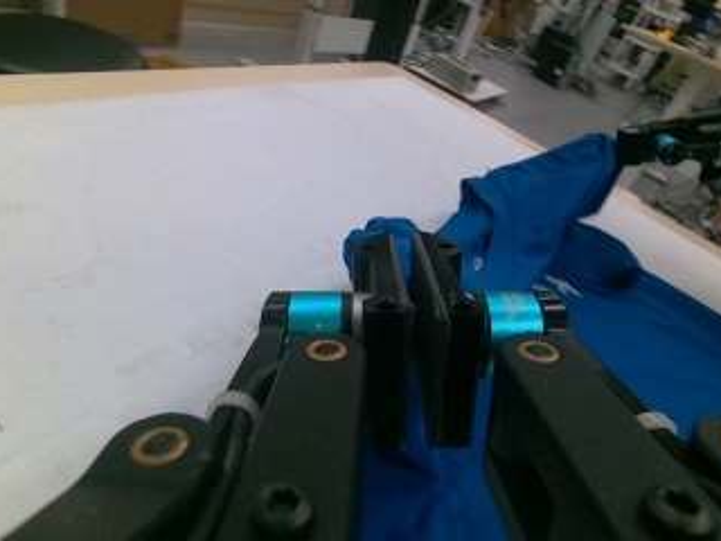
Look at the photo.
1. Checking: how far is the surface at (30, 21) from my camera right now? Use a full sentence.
From the lens, the surface at (30, 21) is about 91.0 centimetres away.
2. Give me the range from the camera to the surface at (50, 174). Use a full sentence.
The z-distance from the camera to the surface at (50, 174) is 24.3 centimetres.
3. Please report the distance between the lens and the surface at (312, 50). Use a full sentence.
The camera is separated from the surface at (312, 50) by 203.9 centimetres.
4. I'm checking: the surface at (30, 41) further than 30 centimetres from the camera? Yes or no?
Yes
